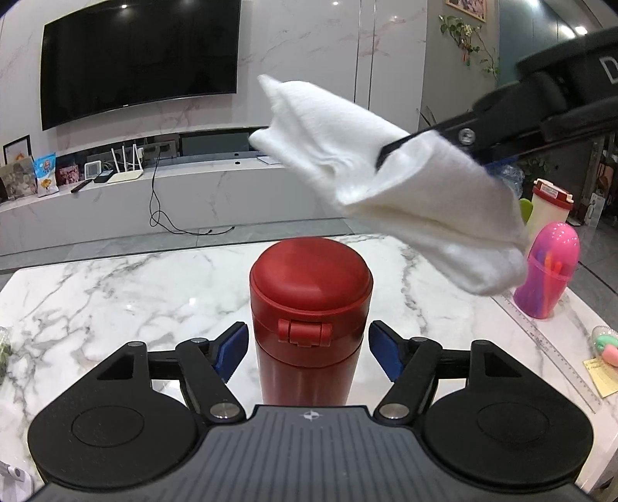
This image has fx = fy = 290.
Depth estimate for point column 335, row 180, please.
101 millimetres
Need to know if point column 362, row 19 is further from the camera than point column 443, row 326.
Yes
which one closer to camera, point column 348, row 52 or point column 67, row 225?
Point column 67, row 225
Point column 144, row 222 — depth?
1313 millimetres
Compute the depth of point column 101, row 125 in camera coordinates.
1178 millimetres
